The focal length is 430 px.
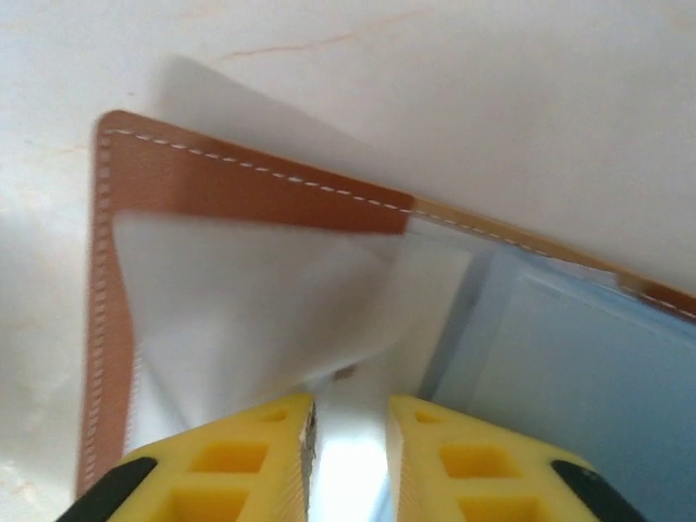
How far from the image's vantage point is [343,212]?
0.082m

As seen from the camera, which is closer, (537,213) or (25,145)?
(537,213)

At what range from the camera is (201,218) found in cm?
8.8

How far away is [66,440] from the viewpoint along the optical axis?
125 millimetres

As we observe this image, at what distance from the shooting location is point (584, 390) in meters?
0.081

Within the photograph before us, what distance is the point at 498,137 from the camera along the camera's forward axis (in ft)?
0.252

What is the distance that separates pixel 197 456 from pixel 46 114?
8.3cm

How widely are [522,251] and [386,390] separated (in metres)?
0.040

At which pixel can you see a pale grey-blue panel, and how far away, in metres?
(587, 370), 0.080 metres

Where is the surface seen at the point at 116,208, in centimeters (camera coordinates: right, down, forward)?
(-5.1, -1.2, 9.5)

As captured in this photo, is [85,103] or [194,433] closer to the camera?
[194,433]

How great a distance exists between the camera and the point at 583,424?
82 mm

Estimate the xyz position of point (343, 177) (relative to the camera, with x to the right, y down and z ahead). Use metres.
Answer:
(-0.001, -0.016, 0.083)

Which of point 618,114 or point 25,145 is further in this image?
point 25,145

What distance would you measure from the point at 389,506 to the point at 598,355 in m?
0.059

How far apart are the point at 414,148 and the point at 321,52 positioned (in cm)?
2.5

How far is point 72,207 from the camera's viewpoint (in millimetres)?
101

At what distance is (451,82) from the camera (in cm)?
7.6
